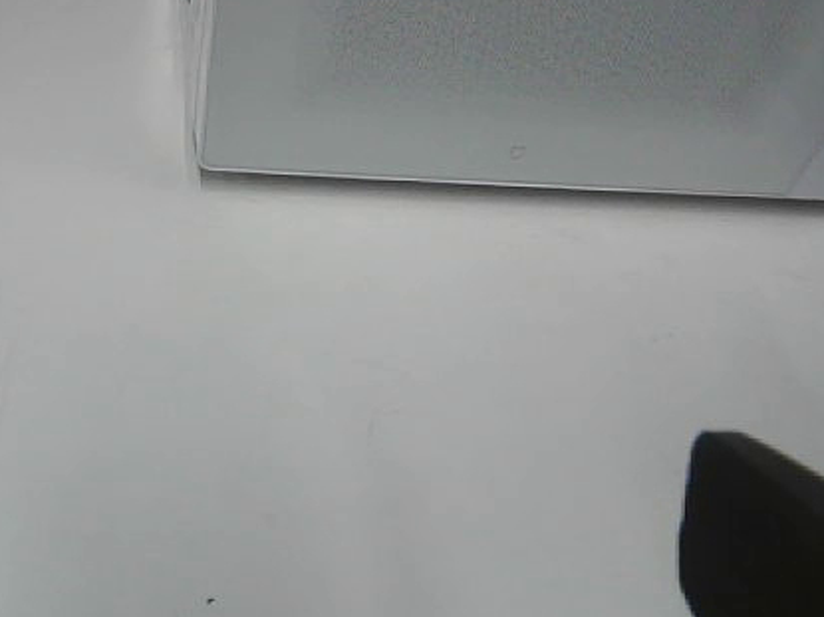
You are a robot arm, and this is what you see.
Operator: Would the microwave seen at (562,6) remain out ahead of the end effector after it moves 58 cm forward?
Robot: no
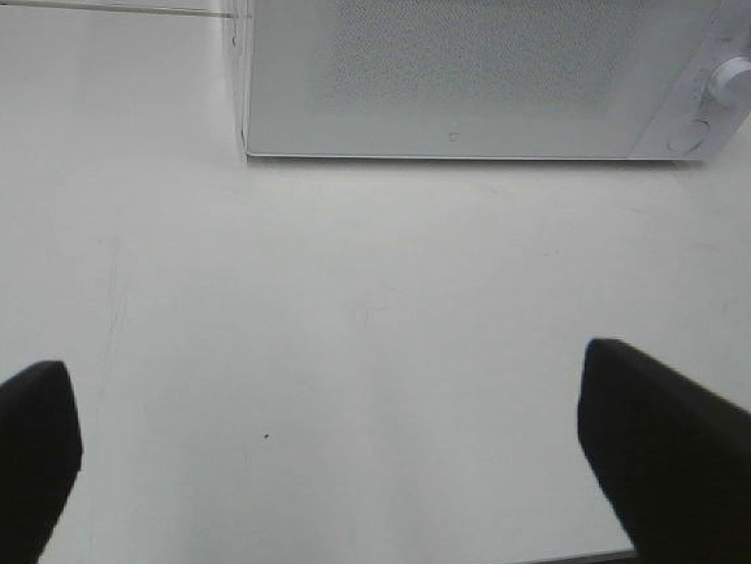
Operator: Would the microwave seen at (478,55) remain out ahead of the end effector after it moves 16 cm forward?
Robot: yes
